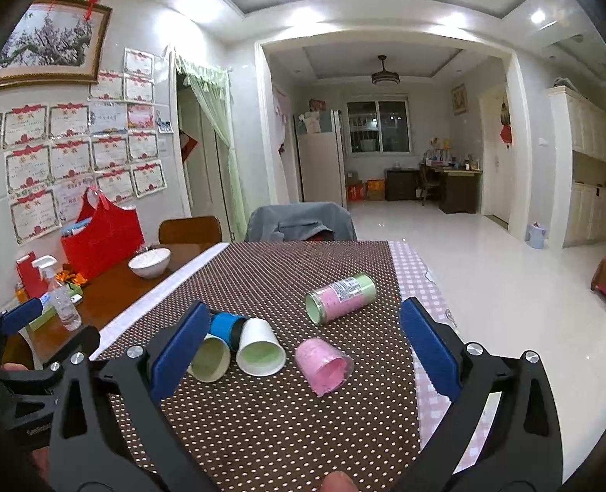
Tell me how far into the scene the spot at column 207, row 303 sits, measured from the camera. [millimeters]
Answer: 541 millimeters.
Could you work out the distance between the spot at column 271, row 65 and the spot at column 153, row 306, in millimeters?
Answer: 3190 millimeters.
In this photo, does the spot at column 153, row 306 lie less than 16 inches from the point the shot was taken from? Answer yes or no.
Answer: No.
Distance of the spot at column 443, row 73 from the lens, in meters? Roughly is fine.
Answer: 2.90 meters.
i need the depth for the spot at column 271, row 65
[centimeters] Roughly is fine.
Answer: 246 centimeters.
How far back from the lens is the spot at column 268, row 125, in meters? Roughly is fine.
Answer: 2.28 meters.
